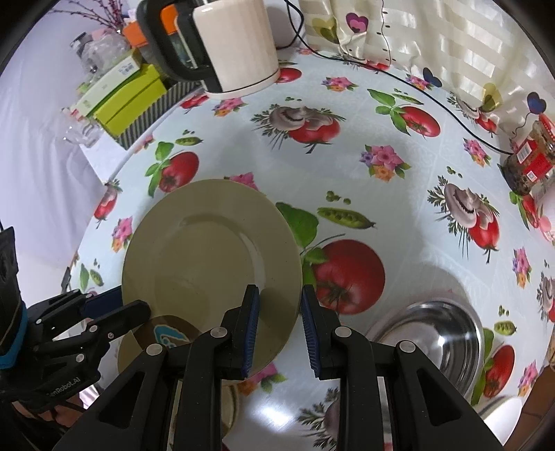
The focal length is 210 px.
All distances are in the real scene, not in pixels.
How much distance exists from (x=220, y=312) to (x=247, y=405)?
108 mm

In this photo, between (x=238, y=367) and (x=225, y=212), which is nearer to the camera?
(x=238, y=367)

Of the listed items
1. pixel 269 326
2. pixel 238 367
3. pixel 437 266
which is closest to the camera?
pixel 238 367

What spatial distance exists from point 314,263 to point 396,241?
8.1 centimetres

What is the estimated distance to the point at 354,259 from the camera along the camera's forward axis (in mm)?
181

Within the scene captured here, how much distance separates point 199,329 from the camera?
13.3 cm

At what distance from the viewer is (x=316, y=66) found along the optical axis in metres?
0.300

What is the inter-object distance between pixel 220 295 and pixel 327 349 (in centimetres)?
8.6

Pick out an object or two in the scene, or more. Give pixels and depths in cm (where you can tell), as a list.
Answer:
- fruit-print tablecloth [382,180]: 20.0 cm
- beige plate [208,253]: 14.3 cm
- red-labelled jar [527,160]
- white kettle [232,45]
- steel bowl [437,340]: 13.7 cm

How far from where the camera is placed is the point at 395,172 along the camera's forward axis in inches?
7.90

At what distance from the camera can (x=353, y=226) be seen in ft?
0.624

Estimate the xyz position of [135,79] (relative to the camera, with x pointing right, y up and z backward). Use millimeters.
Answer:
(-267, 294, -252)

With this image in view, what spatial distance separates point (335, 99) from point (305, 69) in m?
0.119

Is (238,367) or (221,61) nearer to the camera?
(238,367)

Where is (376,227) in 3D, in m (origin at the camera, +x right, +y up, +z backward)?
(0.093, 0.008, -0.186)

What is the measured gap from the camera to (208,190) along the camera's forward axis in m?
0.146

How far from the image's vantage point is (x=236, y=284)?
0.442ft

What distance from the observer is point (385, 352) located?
0.066 m
